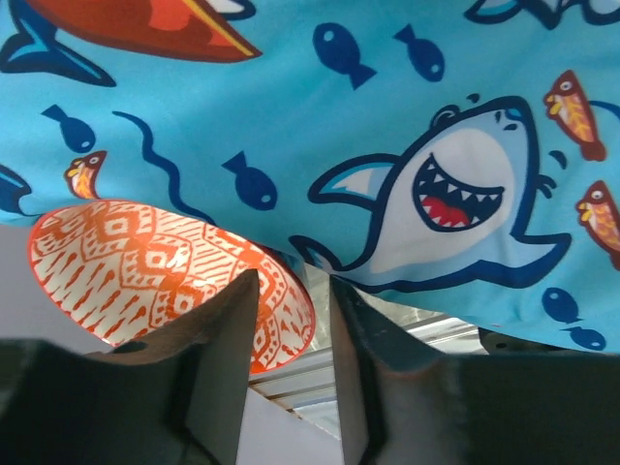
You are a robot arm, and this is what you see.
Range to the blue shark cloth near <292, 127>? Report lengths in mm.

90

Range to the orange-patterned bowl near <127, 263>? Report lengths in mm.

191

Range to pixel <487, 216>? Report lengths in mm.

101

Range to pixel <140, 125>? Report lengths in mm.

94

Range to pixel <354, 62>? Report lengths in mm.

87

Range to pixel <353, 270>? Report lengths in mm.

107

